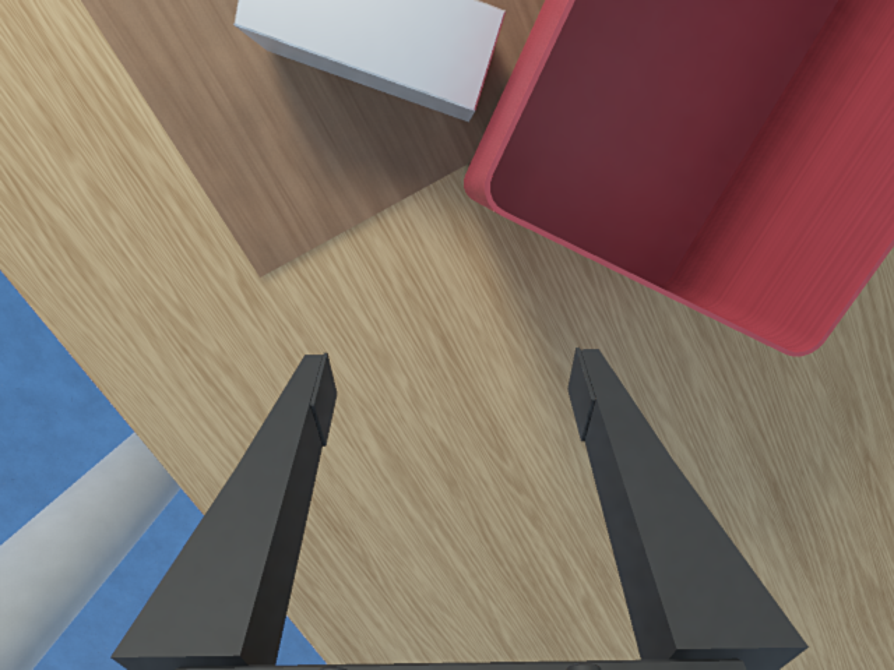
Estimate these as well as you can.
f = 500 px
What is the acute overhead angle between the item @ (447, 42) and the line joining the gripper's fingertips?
19 deg

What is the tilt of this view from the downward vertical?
17 deg

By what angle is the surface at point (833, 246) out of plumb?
0 deg

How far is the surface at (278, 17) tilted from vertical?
90 deg

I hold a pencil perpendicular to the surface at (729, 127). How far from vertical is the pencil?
0 deg

